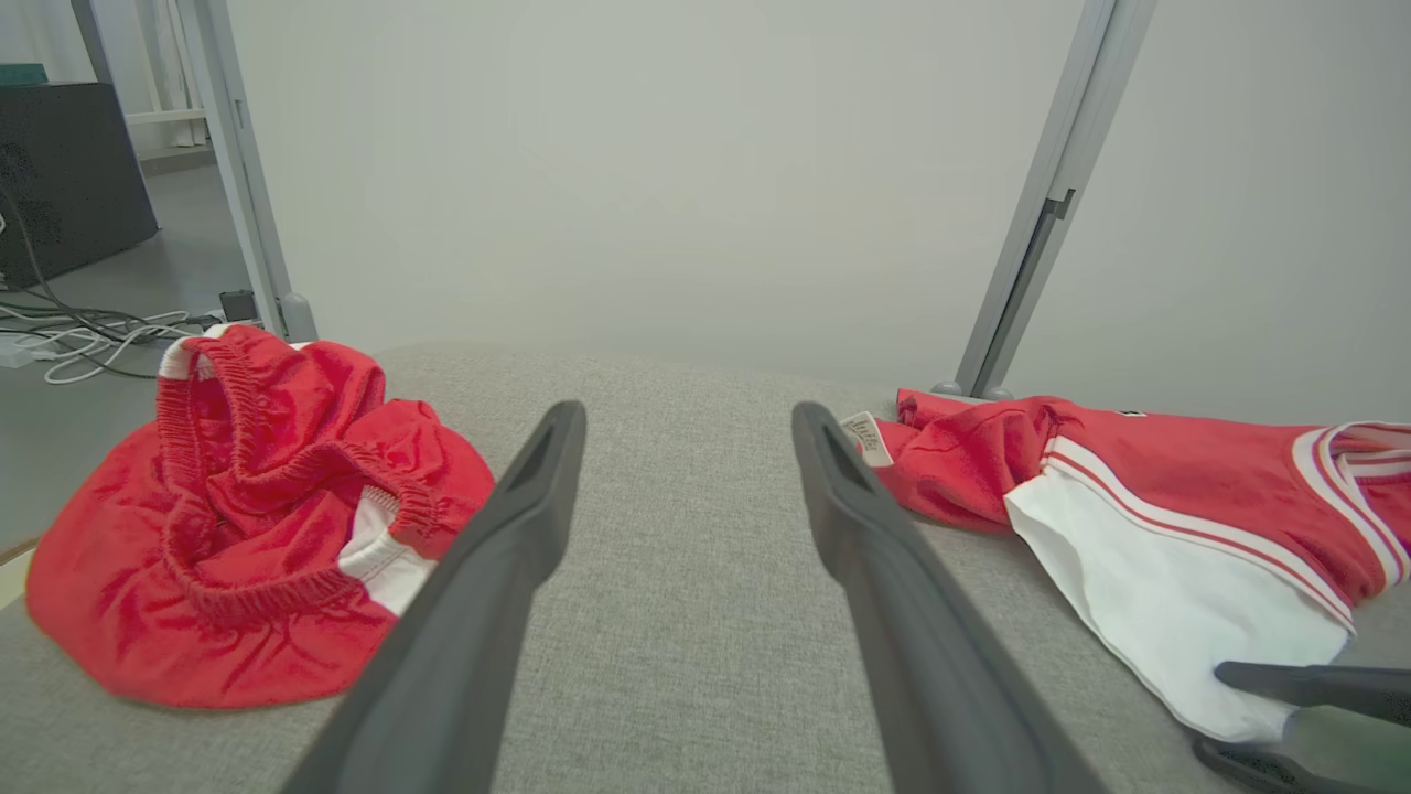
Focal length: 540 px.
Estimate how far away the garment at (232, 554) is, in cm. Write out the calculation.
Actual span ≈ 17.4 cm
Edges: (130, 696), (373, 361)
Apparent span = sqrt((373 - 130)^2 + (696 - 361)^2) = 414 px
Distance = focal length * actual span / apparent span = 540 * 17.4 / 414 = 22.7 cm
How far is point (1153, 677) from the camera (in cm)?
21.4
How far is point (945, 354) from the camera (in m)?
0.723
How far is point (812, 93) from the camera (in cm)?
59.9
